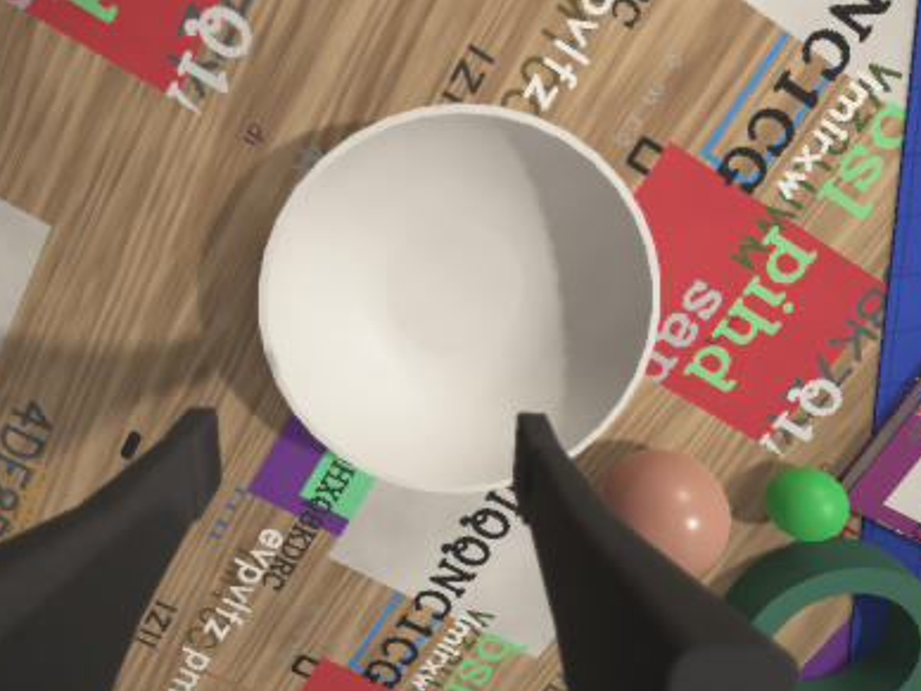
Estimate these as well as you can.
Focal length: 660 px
- Image-frame vertical shift to point the gripper at the ball at pixel (x=670, y=504): down
- Image-frame vertical shift to point the gripper at the roll of tape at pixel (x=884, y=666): down
- Image-frame vertical shift to point the gripper at the ball at pixel (x=805, y=504): down
- Image-frame vertical shift to point the gripper at pixel (x=108, y=274): up
- Image-frame vertical shift to point the gripper at pixel (x=390, y=673): down
- the bowl at pixel (x=456, y=295) alignment move from the tool axis: 2.8cm right and 0.1cm up
- the roll of tape horizontal offset from tool tip: 25.1cm right
- depth reading for the ball at pixel (x=805, y=504): 29.1cm
